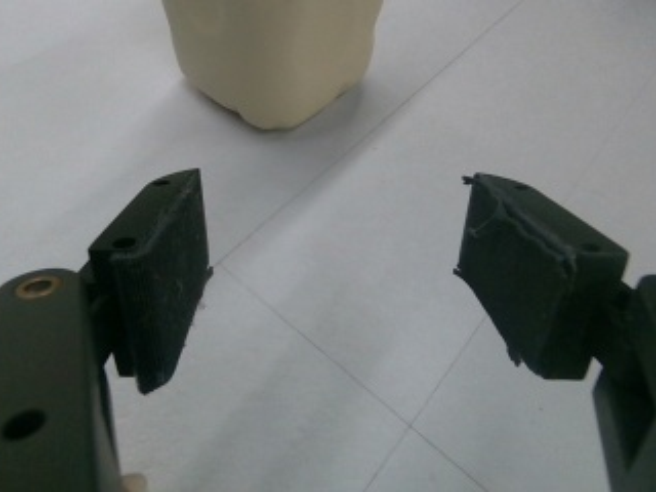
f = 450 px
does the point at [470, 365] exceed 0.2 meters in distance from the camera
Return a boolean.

False

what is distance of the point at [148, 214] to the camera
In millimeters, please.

89 millimeters

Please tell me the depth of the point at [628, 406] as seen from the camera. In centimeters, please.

7.2 centimeters

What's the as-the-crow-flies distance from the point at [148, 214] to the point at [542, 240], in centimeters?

7.7 centimeters

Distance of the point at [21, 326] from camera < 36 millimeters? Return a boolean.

False

